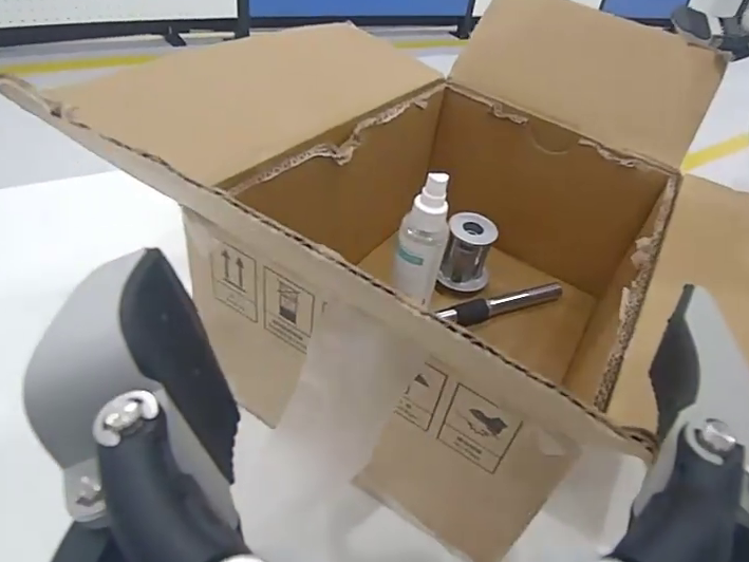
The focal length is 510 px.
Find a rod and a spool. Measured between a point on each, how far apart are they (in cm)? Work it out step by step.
Rod: pixel (498, 305), depth ≈ 47.4 cm
Spool: pixel (470, 249), depth ≈ 46.0 cm
Difference across the image ≈ 5.9 cm
Depth difference = 47.4 − 46.0 = 1.4 cm
Straight-line distance = √(difference across the image² + depth difference²) = √(5.9² + 1.4²) = 6.1 cm
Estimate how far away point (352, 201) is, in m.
0.430
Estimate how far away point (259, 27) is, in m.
2.511
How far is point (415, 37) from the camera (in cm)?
307.3
